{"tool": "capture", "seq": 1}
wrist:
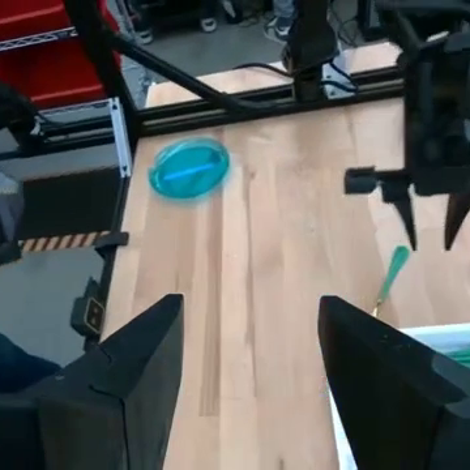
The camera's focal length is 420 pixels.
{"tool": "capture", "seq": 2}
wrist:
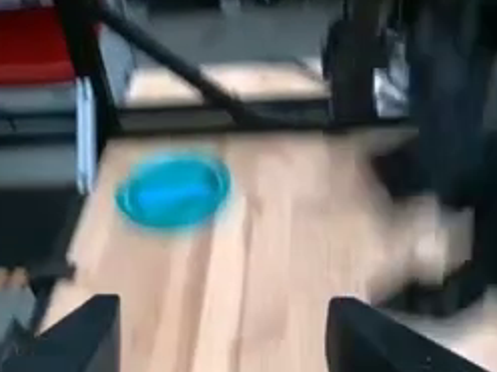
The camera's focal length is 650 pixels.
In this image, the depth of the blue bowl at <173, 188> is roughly 89.2 centimeters.
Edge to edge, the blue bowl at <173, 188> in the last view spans 15.5 centimeters.
